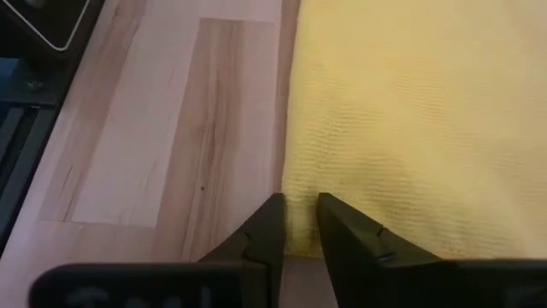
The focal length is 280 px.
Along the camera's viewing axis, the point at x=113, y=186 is 111 mm out.
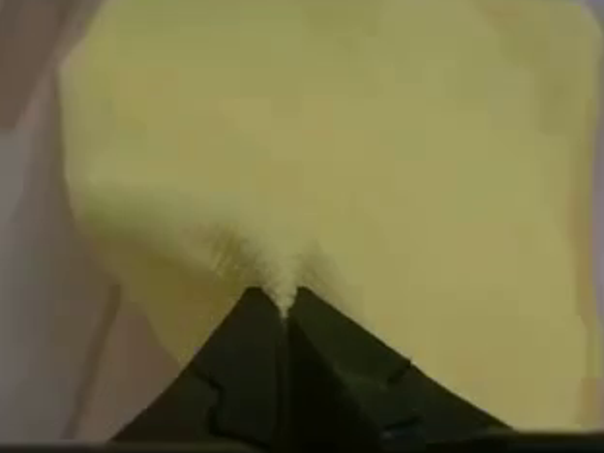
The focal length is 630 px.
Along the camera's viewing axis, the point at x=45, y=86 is 178 mm out.
